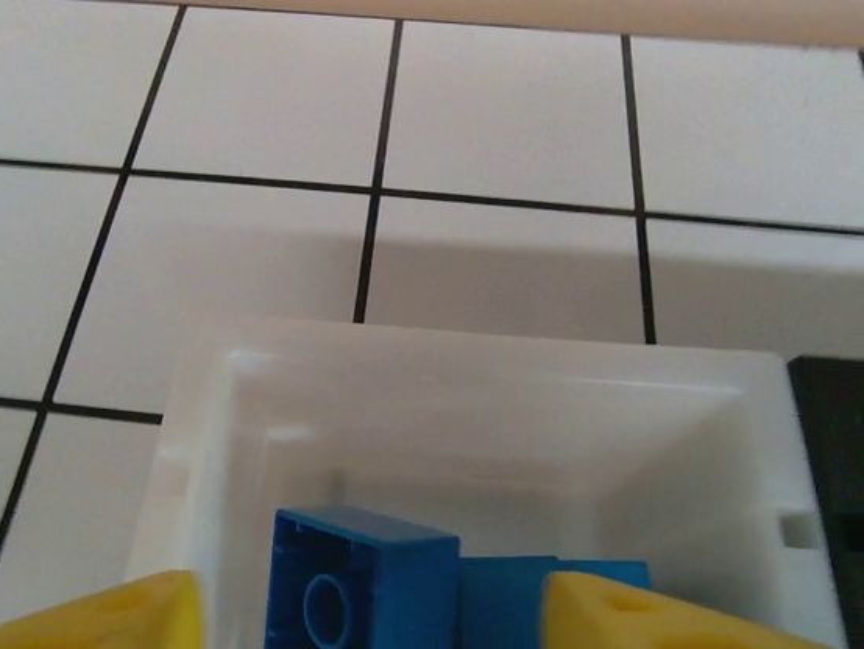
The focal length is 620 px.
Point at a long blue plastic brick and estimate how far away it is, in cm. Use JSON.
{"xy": [362, 592], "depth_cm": 11.3}
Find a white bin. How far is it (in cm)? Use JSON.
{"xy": [580, 451], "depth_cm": 14.9}
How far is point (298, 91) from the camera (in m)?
0.258
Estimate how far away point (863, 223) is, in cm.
22.7
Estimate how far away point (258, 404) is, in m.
0.138
